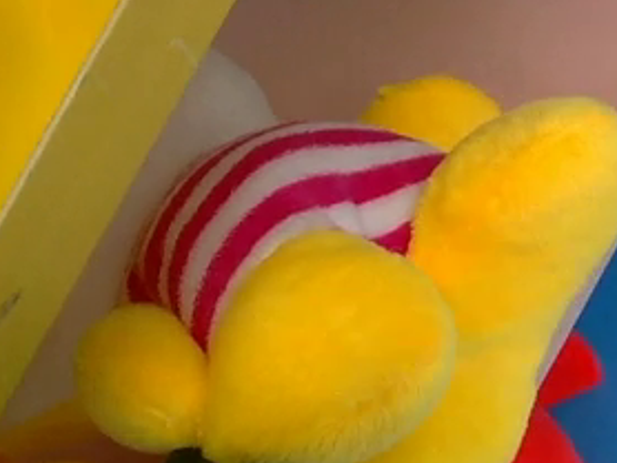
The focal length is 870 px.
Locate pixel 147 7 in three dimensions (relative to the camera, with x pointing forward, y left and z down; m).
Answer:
(0.086, 0.016, -0.022)

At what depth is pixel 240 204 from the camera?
14.8cm

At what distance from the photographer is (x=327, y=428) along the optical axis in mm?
114

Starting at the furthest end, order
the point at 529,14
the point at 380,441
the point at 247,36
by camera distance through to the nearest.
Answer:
1. the point at 247,36
2. the point at 529,14
3. the point at 380,441

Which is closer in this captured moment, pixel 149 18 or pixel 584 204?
pixel 149 18

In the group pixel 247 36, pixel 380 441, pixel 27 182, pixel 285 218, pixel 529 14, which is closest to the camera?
pixel 27 182

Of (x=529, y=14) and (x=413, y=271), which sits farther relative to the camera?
(x=529, y=14)

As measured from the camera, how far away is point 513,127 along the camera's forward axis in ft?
0.497

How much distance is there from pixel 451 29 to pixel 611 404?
0.485ft

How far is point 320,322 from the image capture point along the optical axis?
4.56 inches

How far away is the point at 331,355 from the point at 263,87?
6.21 inches

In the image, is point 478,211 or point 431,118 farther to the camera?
point 431,118

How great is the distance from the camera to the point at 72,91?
8.3 cm

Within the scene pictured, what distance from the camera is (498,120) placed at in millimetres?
156

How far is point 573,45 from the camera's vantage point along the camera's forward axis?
21.6 centimetres

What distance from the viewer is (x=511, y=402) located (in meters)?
0.158

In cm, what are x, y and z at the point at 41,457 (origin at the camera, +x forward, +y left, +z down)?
(16.4, 5.3, 4.5)

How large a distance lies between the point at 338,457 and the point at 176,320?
0.118 ft

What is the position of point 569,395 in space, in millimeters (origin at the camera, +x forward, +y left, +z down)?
(303, -89, 57)

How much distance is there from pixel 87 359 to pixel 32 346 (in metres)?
0.043

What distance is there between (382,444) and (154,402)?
33mm

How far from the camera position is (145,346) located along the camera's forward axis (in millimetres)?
127
